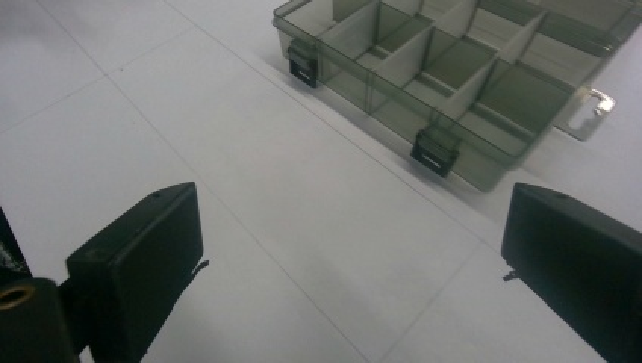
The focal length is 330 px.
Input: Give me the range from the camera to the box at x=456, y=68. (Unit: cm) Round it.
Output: About 23cm from the camera.
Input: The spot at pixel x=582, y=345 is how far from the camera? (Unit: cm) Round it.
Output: Approximately 16cm.
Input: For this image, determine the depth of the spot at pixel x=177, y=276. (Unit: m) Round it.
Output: Around 0.08m.
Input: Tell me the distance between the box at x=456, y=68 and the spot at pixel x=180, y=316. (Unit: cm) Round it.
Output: Roughly 24cm.
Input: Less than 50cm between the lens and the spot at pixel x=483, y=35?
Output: Yes
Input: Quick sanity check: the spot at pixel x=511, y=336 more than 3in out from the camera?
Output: Yes
